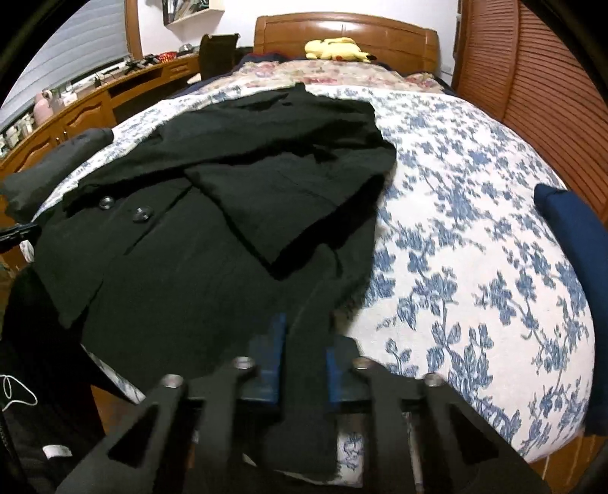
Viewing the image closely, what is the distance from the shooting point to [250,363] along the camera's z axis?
7.7 centimetres

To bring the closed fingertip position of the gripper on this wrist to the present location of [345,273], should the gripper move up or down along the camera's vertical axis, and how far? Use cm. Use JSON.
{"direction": "up", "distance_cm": 2.7}

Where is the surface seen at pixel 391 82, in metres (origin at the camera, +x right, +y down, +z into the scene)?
(0.408, -0.816, 0.812)

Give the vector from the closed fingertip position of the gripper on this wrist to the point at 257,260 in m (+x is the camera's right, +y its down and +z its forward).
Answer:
(-0.030, -0.036, 0.021)

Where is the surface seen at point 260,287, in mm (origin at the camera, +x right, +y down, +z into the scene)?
(-25, 17, 138)

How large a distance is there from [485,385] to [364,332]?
9.2cm

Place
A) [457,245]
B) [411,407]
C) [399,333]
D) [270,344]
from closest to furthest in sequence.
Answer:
[411,407], [270,344], [399,333], [457,245]

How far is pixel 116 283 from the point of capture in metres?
0.131

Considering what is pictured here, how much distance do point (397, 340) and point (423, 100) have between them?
68.3 cm

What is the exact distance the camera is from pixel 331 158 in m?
0.250

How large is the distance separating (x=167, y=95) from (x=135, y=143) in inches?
54.23

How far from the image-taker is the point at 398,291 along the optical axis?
0.476 ft

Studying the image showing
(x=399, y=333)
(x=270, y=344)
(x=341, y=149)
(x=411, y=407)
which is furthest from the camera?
(x=341, y=149)

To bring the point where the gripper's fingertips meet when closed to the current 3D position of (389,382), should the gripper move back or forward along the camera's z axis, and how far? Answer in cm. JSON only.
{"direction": "back", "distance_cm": 6.2}

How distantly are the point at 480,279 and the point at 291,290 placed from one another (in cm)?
14.3

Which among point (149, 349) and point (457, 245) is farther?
point (457, 245)

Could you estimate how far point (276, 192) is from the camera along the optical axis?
18.1 cm

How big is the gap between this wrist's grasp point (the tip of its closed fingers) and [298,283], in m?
0.025

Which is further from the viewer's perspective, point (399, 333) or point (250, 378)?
point (399, 333)

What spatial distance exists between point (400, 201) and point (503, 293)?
5.26 inches

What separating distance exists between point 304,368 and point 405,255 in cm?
11.2

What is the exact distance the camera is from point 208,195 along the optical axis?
19.4cm

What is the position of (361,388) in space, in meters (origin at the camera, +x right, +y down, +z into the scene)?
(0.020, 0.043, 0.069)

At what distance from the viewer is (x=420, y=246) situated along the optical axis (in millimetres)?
170

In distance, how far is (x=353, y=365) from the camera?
7.9 centimetres

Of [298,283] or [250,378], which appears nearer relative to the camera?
[250,378]

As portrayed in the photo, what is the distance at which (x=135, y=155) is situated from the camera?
0.788 ft
